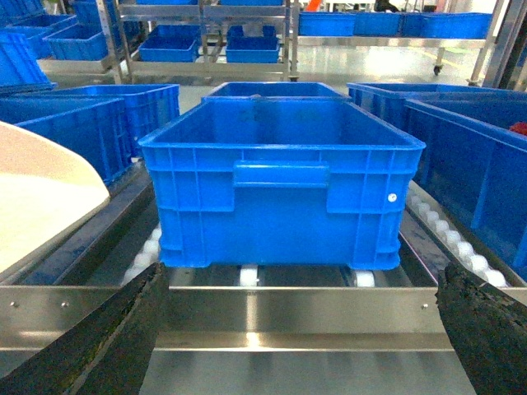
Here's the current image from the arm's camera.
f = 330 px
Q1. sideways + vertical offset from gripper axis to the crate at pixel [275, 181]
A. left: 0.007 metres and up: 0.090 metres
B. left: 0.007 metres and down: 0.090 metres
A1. B

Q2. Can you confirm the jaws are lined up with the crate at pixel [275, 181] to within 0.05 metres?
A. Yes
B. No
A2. B

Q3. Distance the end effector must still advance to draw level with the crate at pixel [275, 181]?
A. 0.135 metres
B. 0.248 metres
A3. B

